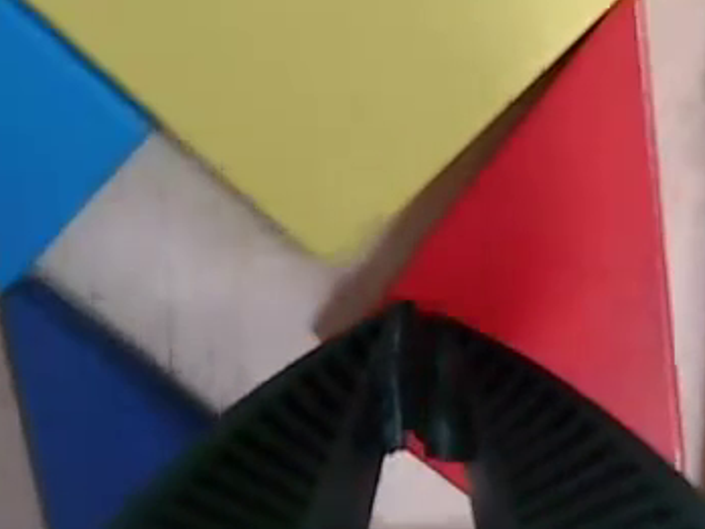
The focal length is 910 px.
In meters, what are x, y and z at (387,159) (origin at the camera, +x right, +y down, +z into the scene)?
(0.005, -0.014, 0.122)

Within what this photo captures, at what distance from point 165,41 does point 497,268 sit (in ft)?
0.176

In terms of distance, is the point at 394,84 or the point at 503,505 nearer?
the point at 503,505

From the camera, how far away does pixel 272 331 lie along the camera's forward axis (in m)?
0.141

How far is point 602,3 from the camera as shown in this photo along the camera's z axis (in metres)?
0.108

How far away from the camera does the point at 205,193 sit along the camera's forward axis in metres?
0.133

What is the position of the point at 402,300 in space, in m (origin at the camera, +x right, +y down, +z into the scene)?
(0.007, 0.005, 0.131)

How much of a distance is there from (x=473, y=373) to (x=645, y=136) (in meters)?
0.038

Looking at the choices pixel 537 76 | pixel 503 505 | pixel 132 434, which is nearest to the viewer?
pixel 503 505

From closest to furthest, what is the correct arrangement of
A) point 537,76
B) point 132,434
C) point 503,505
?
point 503,505, point 537,76, point 132,434

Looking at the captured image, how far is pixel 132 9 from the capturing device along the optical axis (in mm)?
120

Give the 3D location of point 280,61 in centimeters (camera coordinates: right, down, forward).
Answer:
(-0.9, -2.6, 11.8)

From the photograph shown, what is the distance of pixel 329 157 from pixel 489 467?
47 millimetres

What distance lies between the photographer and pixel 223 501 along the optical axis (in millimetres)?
96

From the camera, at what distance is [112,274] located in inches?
5.58

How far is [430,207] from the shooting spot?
0.128 m

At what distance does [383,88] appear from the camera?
4.63 inches

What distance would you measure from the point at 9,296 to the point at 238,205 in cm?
3.7

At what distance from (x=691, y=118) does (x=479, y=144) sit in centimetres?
2.8

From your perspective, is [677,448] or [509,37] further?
[677,448]

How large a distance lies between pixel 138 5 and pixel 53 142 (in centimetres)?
2.4

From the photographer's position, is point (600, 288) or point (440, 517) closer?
point (600, 288)

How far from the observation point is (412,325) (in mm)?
128
